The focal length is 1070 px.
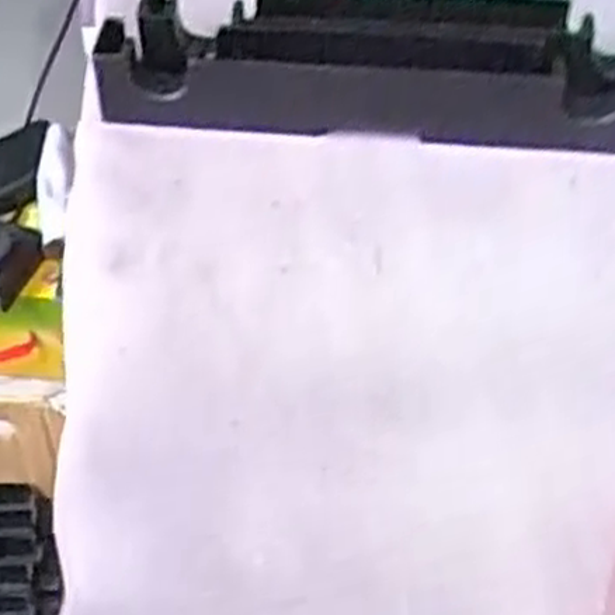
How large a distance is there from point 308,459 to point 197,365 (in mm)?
48

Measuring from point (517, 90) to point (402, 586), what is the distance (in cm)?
19.8

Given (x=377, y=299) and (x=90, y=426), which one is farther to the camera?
(x=377, y=299)

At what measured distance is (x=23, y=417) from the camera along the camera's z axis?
0.771 meters

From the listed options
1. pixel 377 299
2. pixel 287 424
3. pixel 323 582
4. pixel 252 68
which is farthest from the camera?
pixel 252 68

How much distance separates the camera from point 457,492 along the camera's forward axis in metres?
0.289

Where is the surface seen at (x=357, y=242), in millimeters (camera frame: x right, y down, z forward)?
(16, -21, 362)

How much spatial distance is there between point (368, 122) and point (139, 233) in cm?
9.5

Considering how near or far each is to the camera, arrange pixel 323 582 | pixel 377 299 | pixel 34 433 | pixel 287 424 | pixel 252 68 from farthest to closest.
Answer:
pixel 34 433 → pixel 252 68 → pixel 377 299 → pixel 287 424 → pixel 323 582

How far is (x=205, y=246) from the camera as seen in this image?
1.182 ft

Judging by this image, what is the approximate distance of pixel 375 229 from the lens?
365 millimetres

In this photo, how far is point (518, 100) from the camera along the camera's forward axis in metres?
0.396

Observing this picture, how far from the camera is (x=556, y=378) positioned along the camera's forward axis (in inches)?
12.39

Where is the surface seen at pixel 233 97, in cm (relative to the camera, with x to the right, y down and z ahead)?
(-2.7, -7.6, 39.9)

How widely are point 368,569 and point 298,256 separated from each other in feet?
0.400

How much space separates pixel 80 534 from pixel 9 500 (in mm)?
567

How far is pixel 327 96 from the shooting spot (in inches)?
15.57

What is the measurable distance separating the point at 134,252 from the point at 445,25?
13.7 centimetres

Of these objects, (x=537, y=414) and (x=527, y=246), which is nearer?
(x=537, y=414)

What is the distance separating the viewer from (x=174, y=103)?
399mm

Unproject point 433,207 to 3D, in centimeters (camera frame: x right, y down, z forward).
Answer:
(4.2, -3.3, 37.3)

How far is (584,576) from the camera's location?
275 mm

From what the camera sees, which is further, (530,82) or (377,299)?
(530,82)
